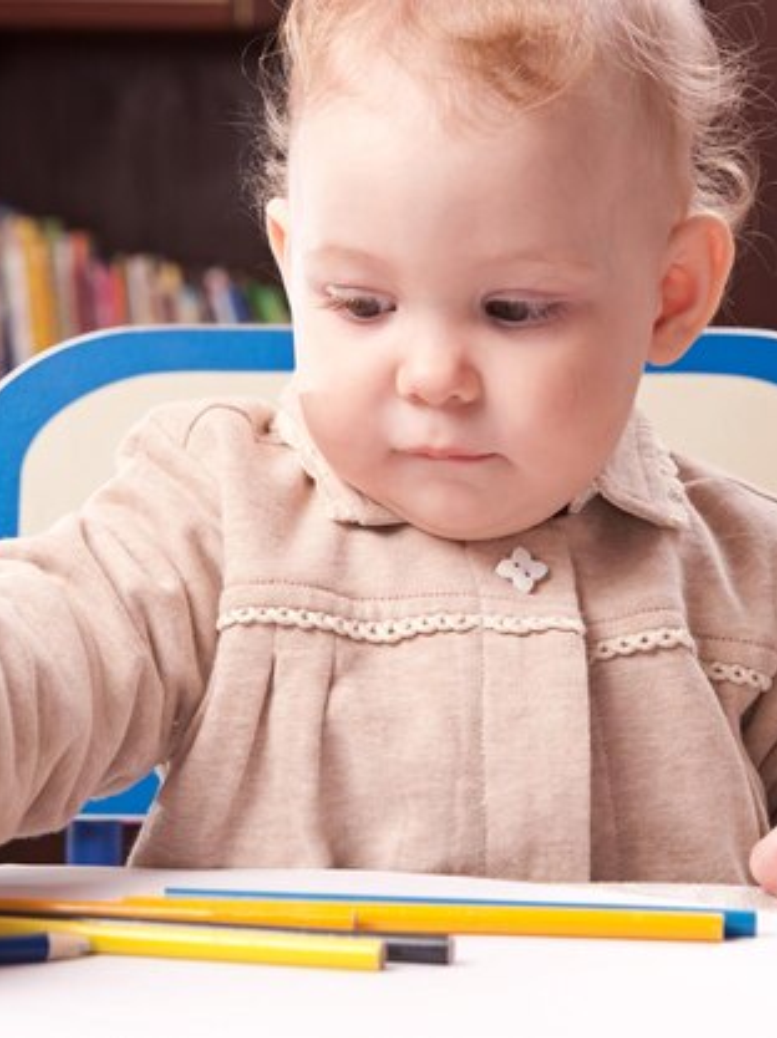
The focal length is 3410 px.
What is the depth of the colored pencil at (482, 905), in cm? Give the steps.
Opposite edges: (168, 887), (756, 928)
Actual size across the view ~ 14.8 cm
Size in the image = sqrt((756 - 168)**2 + (928 - 887)**2) = 589 px
Distance = focal length * actual size / size in the image = 3410 * 14.8 / 589 = 85.7 cm
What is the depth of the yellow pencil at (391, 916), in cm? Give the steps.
Opposite edges: (138, 904), (727, 923)
Actual size across the view ~ 14.5 cm
Size in the image = sqrt((727 - 138)**2 + (923 - 904)**2) = 589 px
Distance = focal length * actual size / size in the image = 3410 * 14.5 / 589 = 83.9 cm
